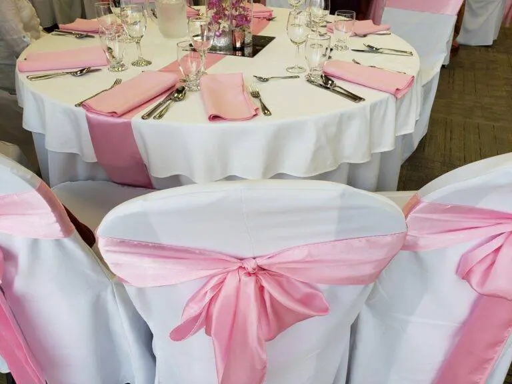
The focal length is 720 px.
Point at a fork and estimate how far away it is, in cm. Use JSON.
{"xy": [95, 95], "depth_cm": 222.0}
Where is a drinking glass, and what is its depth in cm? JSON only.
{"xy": [297, 35], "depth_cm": 248.2}
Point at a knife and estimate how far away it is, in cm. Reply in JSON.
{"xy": [334, 91], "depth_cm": 226.0}
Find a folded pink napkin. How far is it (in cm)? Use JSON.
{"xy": [131, 93], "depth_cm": 219.3}
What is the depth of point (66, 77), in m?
2.350
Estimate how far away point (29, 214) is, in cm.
169.2
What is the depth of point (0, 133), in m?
3.008
